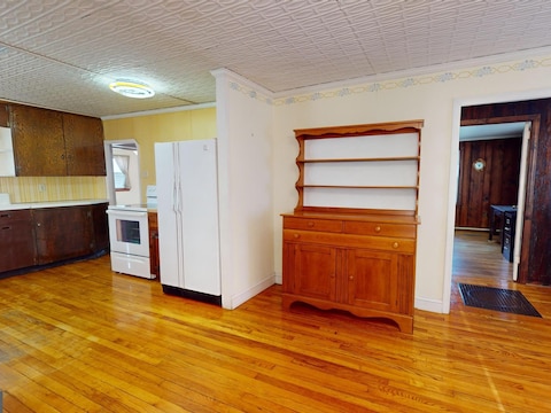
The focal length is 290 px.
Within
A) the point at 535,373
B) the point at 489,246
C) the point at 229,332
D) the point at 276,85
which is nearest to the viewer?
the point at 535,373

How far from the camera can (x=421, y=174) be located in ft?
8.83

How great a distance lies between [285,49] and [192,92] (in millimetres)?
1739

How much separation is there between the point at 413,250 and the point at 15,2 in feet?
10.5

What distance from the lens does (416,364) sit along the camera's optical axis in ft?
6.46

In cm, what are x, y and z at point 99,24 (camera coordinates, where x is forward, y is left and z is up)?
(212, 120, 126)

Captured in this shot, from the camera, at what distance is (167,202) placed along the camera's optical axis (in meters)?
3.36

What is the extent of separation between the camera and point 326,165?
3.18m

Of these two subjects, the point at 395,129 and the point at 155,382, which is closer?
the point at 155,382

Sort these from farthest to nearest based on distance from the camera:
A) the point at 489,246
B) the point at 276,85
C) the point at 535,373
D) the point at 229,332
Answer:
the point at 489,246, the point at 276,85, the point at 229,332, the point at 535,373

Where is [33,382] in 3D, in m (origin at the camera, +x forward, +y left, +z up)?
(2.04, 1.56, -1.15)

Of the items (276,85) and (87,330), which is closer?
(87,330)

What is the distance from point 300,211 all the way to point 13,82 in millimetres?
3514

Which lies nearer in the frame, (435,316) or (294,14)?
(294,14)

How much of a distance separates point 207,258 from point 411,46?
2.74 m

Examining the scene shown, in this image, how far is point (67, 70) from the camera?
309 cm

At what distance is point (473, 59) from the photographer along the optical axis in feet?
7.75

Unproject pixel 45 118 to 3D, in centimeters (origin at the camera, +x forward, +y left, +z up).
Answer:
(474, 345, 133)

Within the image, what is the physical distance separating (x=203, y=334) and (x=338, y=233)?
146 cm

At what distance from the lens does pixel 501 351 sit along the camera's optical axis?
2030 millimetres

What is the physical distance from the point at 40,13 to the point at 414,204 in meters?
3.22

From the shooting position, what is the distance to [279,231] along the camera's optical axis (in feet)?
11.9

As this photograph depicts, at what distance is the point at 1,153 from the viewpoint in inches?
180
